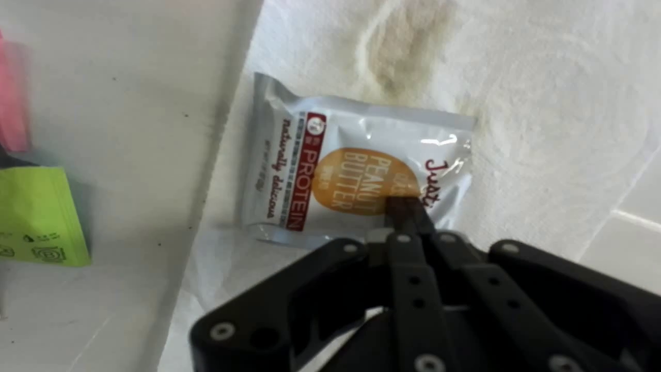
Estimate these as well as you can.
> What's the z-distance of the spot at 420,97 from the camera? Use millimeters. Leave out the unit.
160
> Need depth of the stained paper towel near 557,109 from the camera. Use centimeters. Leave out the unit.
16.5
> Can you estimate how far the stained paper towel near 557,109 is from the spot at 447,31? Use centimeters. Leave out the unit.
6.1
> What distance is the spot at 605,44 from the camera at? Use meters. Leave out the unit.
0.156
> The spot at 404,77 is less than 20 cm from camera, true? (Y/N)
Y
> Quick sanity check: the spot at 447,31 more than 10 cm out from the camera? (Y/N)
Y
